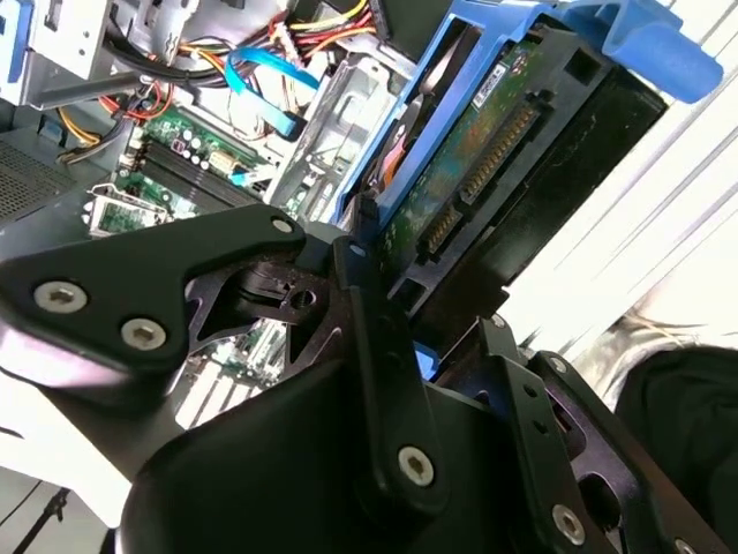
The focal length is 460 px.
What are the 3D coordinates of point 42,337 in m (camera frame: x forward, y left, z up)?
(0.060, 0.044, -0.008)

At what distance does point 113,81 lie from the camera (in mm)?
339

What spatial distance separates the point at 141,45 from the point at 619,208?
42.7 centimetres

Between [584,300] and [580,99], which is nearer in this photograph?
[580,99]

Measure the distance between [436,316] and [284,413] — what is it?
0.07m

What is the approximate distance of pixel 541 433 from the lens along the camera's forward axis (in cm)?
8.8

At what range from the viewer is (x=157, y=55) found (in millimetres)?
338

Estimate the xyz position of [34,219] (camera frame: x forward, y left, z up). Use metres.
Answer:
(0.358, 0.264, 0.043)

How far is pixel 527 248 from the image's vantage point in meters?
0.12

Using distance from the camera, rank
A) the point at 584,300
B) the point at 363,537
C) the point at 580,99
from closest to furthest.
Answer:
the point at 363,537, the point at 580,99, the point at 584,300

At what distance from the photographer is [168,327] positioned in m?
0.07

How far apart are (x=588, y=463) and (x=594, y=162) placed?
6.9 centimetres

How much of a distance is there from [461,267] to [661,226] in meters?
0.40

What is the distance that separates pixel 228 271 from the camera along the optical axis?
9.5cm

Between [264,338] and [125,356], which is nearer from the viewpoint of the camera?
[125,356]

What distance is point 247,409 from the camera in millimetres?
70

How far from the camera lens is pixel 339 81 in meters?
0.30

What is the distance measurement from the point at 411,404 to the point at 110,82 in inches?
14.44

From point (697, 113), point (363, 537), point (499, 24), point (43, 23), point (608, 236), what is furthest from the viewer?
point (608, 236)

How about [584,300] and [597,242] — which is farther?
[584,300]

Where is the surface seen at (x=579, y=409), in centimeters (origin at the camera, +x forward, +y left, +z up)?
(11.0, -5.1, -3.3)

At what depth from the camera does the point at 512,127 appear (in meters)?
0.11

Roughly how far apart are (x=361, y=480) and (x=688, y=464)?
2.797 feet
